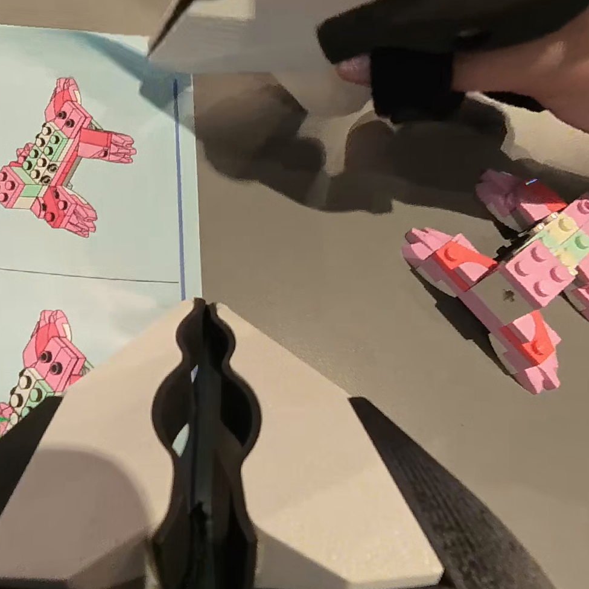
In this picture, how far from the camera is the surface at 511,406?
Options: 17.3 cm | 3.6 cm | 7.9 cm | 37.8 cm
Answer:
17.3 cm
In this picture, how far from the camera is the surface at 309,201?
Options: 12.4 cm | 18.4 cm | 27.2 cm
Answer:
18.4 cm
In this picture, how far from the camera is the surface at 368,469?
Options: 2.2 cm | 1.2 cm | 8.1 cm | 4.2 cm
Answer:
8.1 cm
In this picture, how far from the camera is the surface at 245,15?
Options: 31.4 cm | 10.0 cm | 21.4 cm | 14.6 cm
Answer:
14.6 cm
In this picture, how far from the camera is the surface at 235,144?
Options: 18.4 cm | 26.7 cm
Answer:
18.4 cm
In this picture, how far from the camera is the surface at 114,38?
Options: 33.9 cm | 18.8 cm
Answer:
18.8 cm
